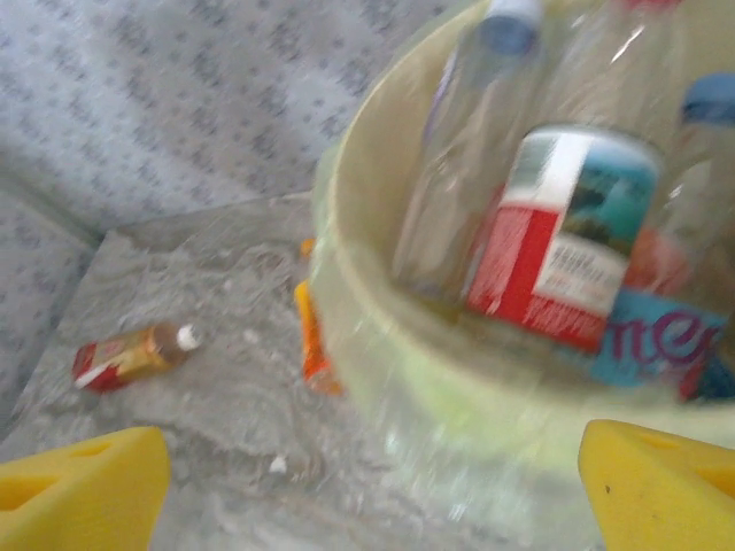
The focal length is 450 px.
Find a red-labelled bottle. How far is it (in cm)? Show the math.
Pixel: (569, 247)
Edges: (523, 138), (656, 186)
Span in the image = √((656 - 523)² + (186 - 138)²) = 141 px
Real span ≈ 6.0 cm
Distance = focal length · real span / span in the image = 450 · 6.0 / 141 = 19.1 cm
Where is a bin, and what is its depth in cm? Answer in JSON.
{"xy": [345, 287], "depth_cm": 19.6}
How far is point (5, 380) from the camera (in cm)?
75.7
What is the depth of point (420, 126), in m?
0.278
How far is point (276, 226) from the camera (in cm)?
70.1
